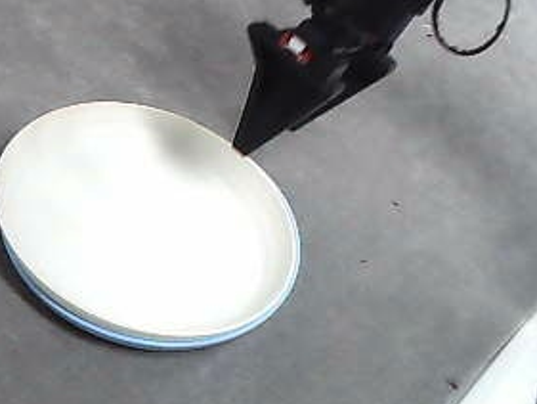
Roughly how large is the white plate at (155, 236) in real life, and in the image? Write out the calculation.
Actual size ≈ 20.2 cm
Edges: (3, 157), (283, 298)
Size in pixels = √((283 - 3)² + (298 - 157)²) = 313 px
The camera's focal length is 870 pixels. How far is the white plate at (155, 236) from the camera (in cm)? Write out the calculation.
Distance = focal length · actual size / size in pixels = 870 · 20.2 / 313 = 56.1 cm
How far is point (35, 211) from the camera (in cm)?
56.1
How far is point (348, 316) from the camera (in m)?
0.59
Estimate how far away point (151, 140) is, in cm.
63.2
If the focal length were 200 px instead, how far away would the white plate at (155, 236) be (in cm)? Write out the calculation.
Distance = focal length · actual size / size in pixels = 200 · 20.2 / 313 = 12.9 cm
